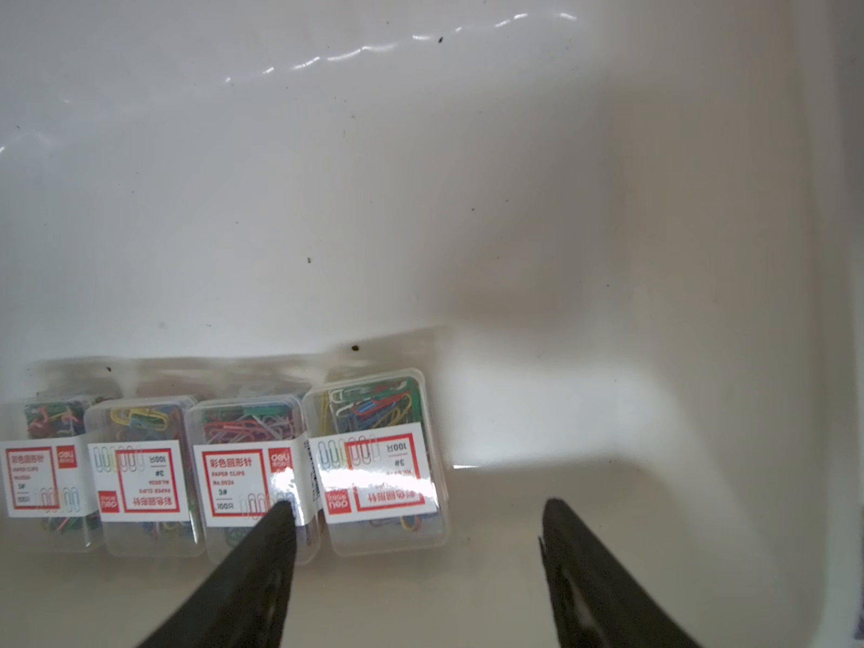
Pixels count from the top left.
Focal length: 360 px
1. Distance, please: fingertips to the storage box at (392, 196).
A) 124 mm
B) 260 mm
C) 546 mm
A
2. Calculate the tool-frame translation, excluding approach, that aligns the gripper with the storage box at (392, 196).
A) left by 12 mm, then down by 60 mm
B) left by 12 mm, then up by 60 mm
B
